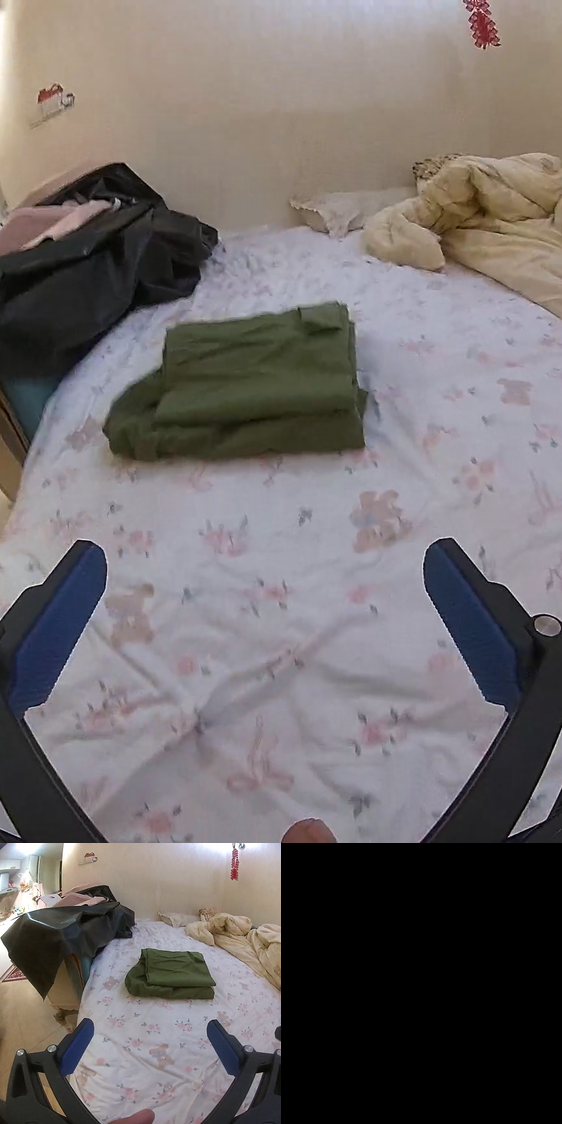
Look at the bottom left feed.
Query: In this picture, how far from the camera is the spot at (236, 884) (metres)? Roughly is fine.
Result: ~0.93 metres
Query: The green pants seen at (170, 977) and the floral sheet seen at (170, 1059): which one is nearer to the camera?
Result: the floral sheet
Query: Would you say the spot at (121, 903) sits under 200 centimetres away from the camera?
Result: yes
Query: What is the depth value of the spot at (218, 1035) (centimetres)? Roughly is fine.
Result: ~8 centimetres
